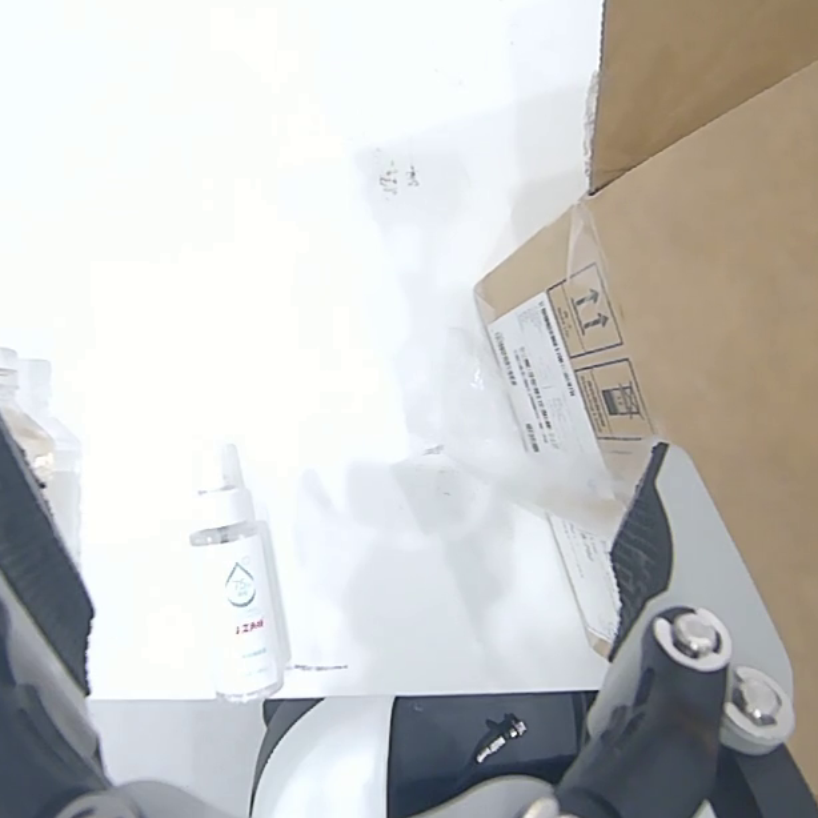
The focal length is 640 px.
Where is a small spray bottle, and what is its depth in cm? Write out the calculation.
Position in the image: (235, 576)
Opposite edges: (207, 451), (255, 700)
Span in the image = √((255 − 207)² + (700 − 451)²) = 254 px
Actual span ≈ 13.6 cm
Distance from the camera = focal length × actual span / span in the image = 640 × 13.6 / 254 = 34.3 cm
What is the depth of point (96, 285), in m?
0.376
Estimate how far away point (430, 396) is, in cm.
38.9
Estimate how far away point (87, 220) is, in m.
0.376
